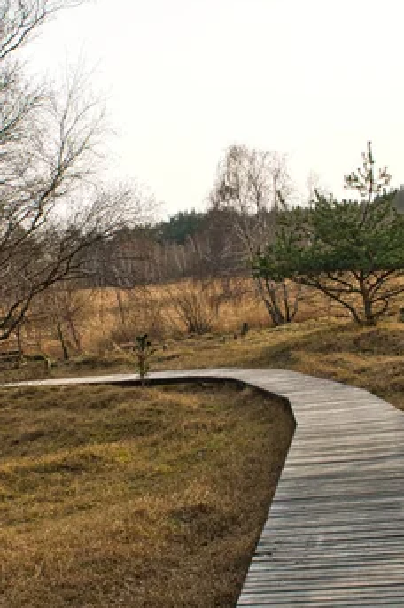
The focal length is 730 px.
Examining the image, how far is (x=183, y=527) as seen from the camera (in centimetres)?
745

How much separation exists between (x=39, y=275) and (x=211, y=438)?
160 inches

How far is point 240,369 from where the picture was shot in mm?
19781

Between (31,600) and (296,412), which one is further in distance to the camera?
(296,412)

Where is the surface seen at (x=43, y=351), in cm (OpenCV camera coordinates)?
(-684, 206, 3097)

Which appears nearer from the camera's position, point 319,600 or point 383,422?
point 319,600

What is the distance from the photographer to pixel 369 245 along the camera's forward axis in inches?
779

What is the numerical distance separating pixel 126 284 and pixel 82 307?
81.2 ft

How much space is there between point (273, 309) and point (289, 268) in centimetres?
1052

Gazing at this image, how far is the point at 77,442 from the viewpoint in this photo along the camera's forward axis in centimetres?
1522

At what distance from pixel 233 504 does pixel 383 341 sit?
11950 mm

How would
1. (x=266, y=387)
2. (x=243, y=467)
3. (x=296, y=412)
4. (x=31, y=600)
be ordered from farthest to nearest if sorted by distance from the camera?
(x=266, y=387), (x=296, y=412), (x=243, y=467), (x=31, y=600)

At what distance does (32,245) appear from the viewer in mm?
11462

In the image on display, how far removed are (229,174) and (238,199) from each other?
134 cm

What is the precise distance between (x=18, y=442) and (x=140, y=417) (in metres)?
2.90

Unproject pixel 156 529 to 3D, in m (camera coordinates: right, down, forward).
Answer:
(-0.47, 2.32, 7.46)

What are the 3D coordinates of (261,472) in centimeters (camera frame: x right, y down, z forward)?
(77, 219, 954)

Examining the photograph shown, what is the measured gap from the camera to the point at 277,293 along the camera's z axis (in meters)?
38.3

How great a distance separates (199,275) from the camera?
5116 cm

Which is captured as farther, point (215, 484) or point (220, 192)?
point (220, 192)

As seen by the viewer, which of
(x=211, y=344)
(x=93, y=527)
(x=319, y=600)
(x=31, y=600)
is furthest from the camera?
(x=211, y=344)

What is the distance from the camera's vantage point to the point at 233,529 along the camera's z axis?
7.38 metres

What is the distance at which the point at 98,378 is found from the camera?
2214 cm
